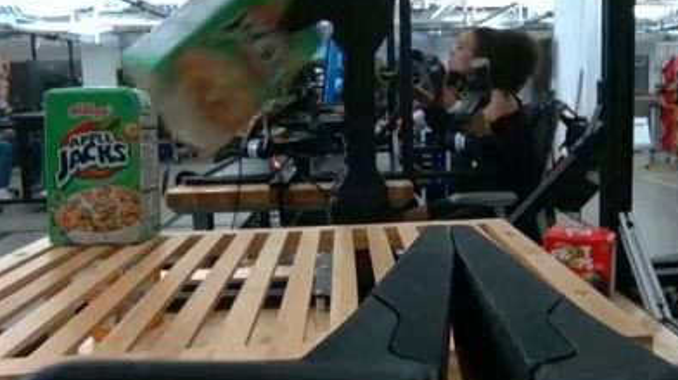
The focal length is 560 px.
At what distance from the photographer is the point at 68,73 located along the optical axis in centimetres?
561.1

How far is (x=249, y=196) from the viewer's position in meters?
1.836

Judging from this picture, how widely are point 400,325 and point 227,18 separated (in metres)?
0.340

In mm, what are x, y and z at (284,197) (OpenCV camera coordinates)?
(-168, 22, 1822)

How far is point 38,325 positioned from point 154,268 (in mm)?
90

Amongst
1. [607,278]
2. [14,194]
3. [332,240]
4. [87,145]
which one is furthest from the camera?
[14,194]

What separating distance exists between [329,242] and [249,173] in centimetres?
156.1

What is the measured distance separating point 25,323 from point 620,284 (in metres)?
0.687

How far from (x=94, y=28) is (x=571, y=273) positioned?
234.94 inches

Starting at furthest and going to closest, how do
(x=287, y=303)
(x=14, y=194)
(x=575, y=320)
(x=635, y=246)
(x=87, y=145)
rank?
(x=14, y=194) > (x=635, y=246) > (x=87, y=145) > (x=287, y=303) > (x=575, y=320)

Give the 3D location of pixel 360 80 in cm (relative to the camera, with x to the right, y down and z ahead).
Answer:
(2.8, -13.5, 68.5)

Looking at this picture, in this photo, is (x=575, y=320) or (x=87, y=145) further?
(x=87, y=145)

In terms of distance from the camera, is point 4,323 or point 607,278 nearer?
point 4,323

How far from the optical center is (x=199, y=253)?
43.3 cm

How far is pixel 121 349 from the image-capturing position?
0.931ft

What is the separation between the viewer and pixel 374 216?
2.422 ft

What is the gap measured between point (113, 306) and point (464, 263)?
0.970 ft

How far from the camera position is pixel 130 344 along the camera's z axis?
0.952 feet

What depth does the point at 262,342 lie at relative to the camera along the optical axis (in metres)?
0.289

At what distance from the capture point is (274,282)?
386mm

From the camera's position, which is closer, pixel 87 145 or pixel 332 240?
pixel 87 145

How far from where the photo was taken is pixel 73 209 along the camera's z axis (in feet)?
1.328

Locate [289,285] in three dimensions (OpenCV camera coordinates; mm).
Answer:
(-29, 58, 355)
